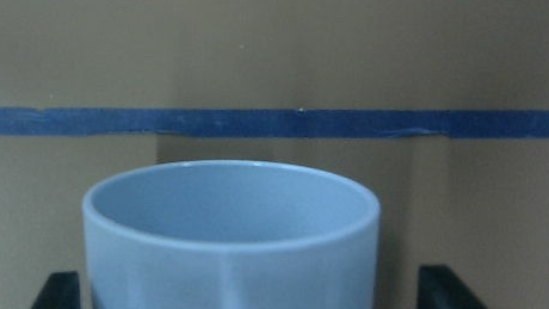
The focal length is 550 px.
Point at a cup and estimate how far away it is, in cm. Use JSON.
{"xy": [227, 261], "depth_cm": 12.3}
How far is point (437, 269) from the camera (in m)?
0.140
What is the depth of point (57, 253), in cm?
19.5
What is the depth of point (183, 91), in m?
0.196
